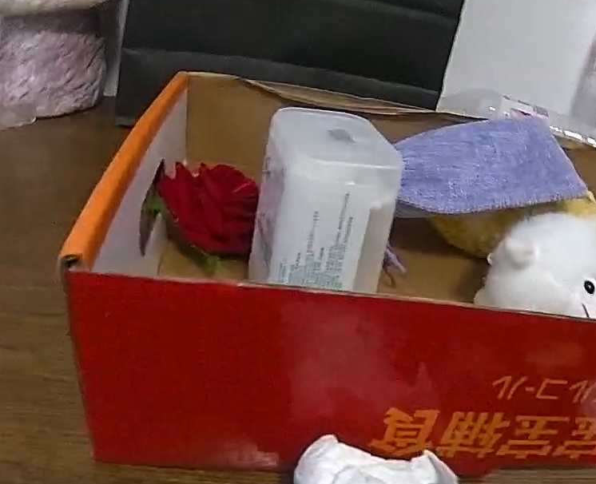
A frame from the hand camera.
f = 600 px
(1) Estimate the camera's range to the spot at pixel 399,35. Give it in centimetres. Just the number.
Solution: 45.0
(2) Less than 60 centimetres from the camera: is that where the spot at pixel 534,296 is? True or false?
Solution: true
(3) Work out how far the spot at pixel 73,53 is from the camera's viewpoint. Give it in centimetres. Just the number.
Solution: 47.2
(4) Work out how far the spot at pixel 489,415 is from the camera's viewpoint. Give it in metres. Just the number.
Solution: 0.169
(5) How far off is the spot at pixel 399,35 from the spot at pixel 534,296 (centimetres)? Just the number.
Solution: 27.6
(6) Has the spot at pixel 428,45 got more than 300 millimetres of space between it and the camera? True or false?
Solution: true
